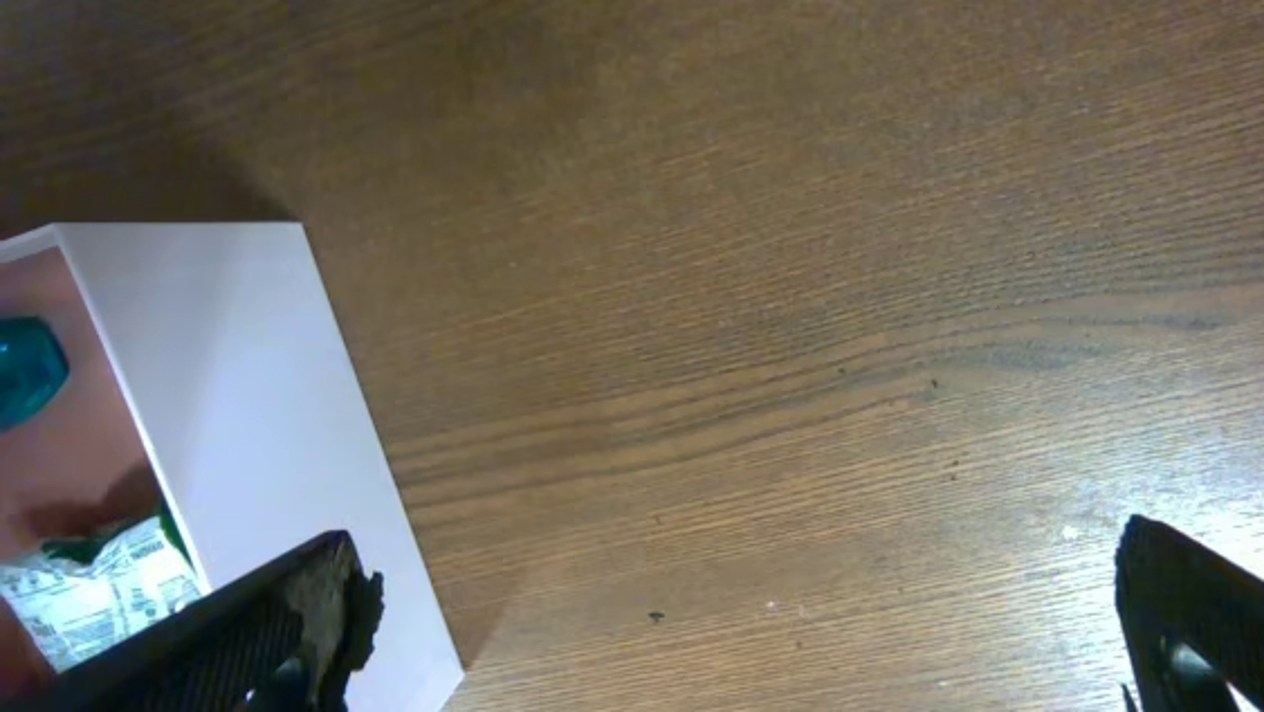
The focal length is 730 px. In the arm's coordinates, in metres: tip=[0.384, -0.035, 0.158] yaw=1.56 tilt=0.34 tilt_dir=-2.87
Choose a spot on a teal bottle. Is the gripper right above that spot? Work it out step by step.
Teal bottle: at (37, 376)
Spot straight below the gripper: (761, 356)
Offset right in the image ≈ -0.279 m
Offset up in the image ≈ -0.011 m
Image right, in the arm's axes = (cos(yaw), sin(yaw)) = (cos(1.56), sin(1.56)) = (0.011, 1.000)
Image up, in the arm's axes = (-sin(yaw), cos(yaw)) = (-1.000, 0.011)
Move = offset right × image right + offset up × image up = -0.279 × (0.011, 1.000) + (-0.011) × (-1.000, 0.011) = (0.008, -0.279) m
Goal = tip + move = (0.384, -0.035) + (0.008, -0.279) = (0.392, -0.314) m
Distance to move = √(0.008² + (-0.279)²) = 0.279 m
Lined up (within 0.02 m)? 0.279 ≥ 0.02, so no
